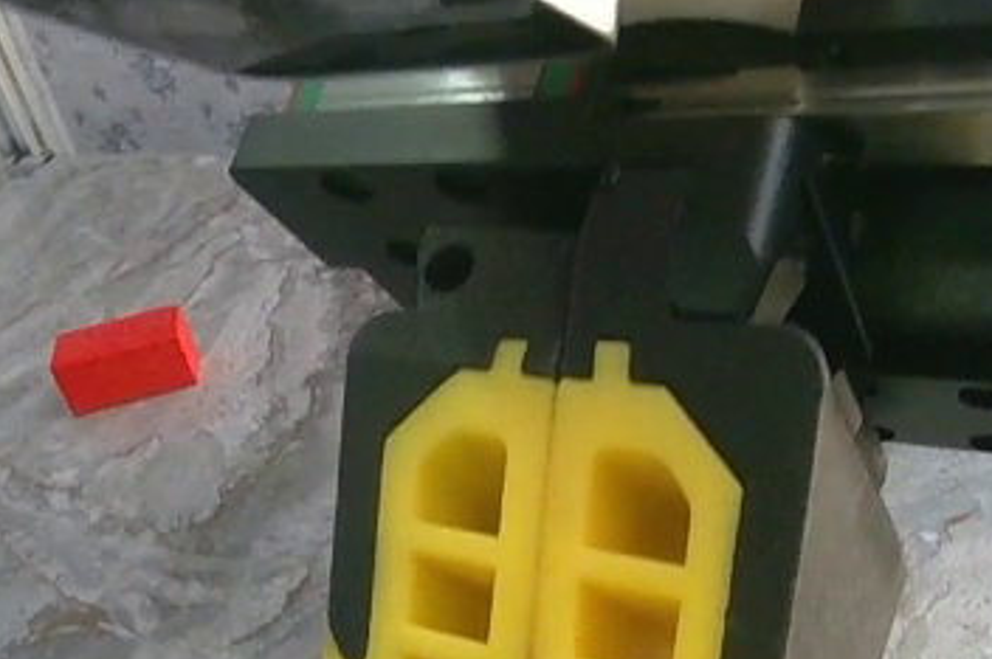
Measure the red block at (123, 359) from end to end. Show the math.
Real size: about 6.5 cm
Edge pixels: (54, 378), (196, 341)
Size in pixels = sqrt((196 - 54)^2 + (378 - 341)^2) = 147 px
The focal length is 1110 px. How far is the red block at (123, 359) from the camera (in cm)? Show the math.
Depth = focal length * real size / size in pixels = 1110 * 6.5 / 147 = 49.1 cm
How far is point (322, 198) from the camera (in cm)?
13.3
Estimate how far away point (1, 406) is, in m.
0.532
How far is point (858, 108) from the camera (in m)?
0.105
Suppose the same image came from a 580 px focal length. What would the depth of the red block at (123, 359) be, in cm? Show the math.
Depth = focal length * real size / size in pixels = 580 * 6.5 / 147 = 25.6 cm
